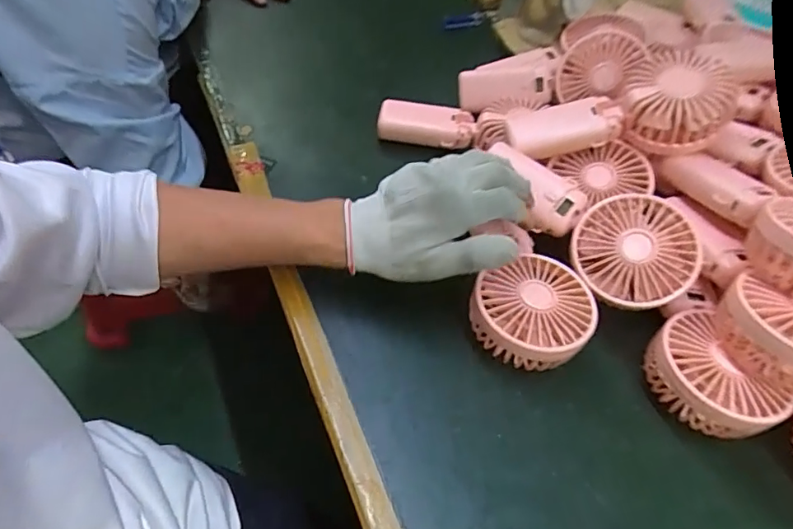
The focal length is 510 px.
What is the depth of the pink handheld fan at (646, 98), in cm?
44.1
